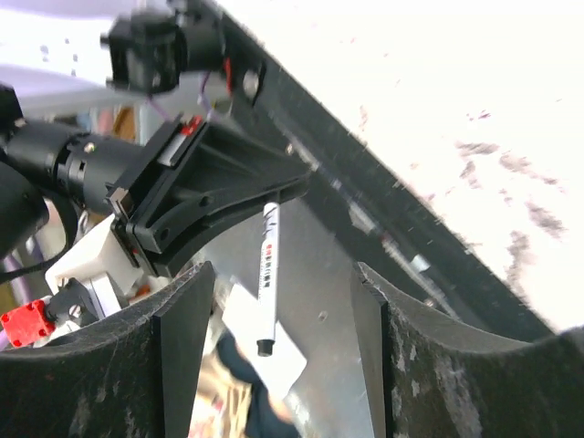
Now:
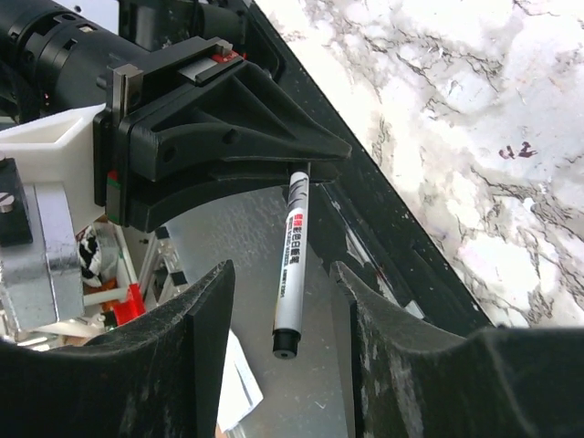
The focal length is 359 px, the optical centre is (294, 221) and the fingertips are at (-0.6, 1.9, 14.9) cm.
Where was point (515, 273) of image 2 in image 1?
[493, 216]
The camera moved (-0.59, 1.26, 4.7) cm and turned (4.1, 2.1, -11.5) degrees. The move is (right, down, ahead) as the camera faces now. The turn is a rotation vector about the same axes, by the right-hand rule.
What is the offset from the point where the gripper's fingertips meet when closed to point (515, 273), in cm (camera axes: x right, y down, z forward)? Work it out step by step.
In image 1: (493, 216)
Lens distortion: small
Corrected for the turn = (493, 216) rotated by (-4.1, -2.1, 11.5) degrees = (472, 279)
Shift in x = 472 - 515 = -43 px
Pixels from centre = 472 - 294 = 178 px
Depth = (focal length * move right - pixels from centre * move ahead) / shift = (359 * (-0.59) - 178 * 4.7) / (-43) = (-211.81 - 836.6) / (-43) = -1048.41 / (-43) = 24.4 cm
Right of the camera ≈ 15.2 cm
Down from the camera ≈ 3.6 cm
From the fingertips = (right, down, depth) - fingertips = (15.2, 3.6, 24.4) - (-0.6, 1.9, 14.9) = (15.8, 1.7, 9.5) cm
If I closed now, would that point be between the fingertips? no
